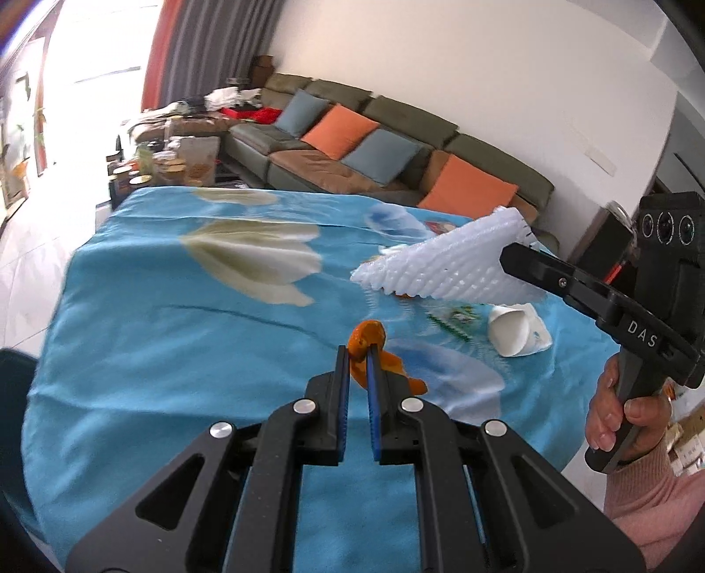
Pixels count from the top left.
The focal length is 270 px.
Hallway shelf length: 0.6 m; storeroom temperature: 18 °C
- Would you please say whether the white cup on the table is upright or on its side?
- The white cup is lying on its side.
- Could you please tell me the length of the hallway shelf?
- The hallway shelf is 0.6 m long.
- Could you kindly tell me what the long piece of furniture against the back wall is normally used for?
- Sitting and relaxing
- Looking at this photo, is the blue flowered counter at (176,352) farther from the camera than the paper cup at (518,328)?
- no
- Depth estimate for the blue floral desk at (154,335), please. Measure in m. No need to be exact.
- Roughly 0.13 m.
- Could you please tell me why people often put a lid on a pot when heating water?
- A lid keeps the heat in so the water boils faster.
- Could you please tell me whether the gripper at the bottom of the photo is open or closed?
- Nearly closed
